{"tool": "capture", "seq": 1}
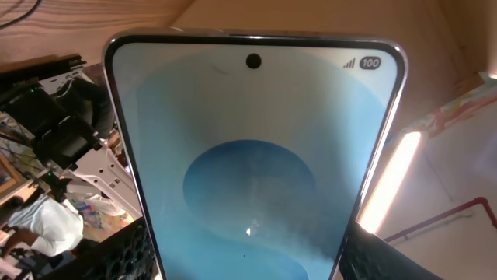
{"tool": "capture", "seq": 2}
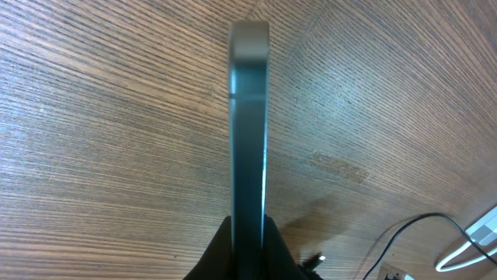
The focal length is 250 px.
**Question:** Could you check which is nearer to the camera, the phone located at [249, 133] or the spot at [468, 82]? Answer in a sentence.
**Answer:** Of the phone located at [249, 133] and the spot at [468, 82], the camera is closer to the phone located at [249, 133].

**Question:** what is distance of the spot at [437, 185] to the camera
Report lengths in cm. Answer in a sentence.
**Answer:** The estimated depth of the spot at [437, 185] from the camera is 31.8 cm.

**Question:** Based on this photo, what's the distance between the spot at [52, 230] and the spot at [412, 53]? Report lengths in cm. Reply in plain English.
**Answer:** Straight-line distance, the spot at [52, 230] to the spot at [412, 53]: 29.6 cm.

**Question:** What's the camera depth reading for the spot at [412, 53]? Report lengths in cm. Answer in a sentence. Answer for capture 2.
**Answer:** Looking through the camera, the spot at [412, 53] is about 18.9 cm away.

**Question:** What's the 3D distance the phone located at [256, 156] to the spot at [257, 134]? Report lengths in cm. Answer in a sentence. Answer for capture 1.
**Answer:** A string stretched from the phone located at [256, 156] to the spot at [257, 134] would measure 0.7 cm.

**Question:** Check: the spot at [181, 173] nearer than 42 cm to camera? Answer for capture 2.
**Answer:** yep

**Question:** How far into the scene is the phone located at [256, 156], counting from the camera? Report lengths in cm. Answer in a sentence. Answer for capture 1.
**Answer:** The z-distance from the camera to the phone located at [256, 156] is 7.3 cm.

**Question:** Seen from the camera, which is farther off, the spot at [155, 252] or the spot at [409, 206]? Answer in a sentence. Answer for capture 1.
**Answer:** As for the spot at [155, 252] and the spot at [409, 206], the farther away is the spot at [409, 206].

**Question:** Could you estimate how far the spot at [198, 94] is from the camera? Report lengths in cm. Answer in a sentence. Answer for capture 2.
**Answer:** The depth of the spot at [198, 94] is 15.6 cm.

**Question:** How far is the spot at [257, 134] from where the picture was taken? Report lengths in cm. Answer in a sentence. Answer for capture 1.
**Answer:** The distance from the camera to the spot at [257, 134] comes out to 7.0 cm.

